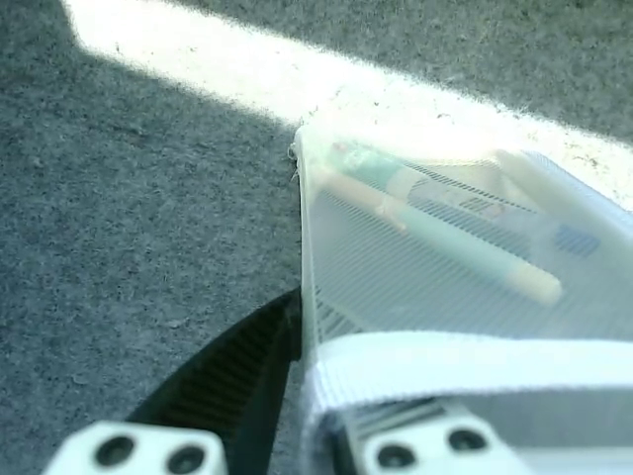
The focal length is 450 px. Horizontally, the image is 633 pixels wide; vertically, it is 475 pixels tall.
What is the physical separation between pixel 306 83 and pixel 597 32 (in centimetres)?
18.7

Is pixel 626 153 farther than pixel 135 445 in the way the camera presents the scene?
Yes

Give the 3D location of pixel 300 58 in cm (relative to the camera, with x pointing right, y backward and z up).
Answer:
(-0.9, -26.9, 10.6)

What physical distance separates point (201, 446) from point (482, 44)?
0.921 ft

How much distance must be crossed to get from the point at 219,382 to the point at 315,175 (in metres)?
0.179

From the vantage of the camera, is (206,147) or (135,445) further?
(206,147)

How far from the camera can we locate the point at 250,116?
0.268 meters

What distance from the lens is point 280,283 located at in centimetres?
27.3

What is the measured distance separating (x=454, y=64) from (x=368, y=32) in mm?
57

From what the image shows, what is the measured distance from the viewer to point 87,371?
26.7 centimetres

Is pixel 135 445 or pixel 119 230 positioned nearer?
pixel 135 445

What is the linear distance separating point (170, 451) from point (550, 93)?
0.295 m

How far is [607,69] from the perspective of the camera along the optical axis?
11.09 inches

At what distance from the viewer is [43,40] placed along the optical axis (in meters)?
0.258

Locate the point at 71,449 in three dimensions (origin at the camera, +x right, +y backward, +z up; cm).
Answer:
(-3.9, -7.1, -3.4)

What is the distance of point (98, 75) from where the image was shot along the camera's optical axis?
0.857 feet

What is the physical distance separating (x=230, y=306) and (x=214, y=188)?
0.072 metres

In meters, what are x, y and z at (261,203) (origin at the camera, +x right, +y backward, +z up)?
(-0.033, -0.271, 0.019)

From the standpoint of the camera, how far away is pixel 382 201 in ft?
0.815

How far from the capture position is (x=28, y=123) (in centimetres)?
25.9

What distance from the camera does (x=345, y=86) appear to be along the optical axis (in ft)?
0.891
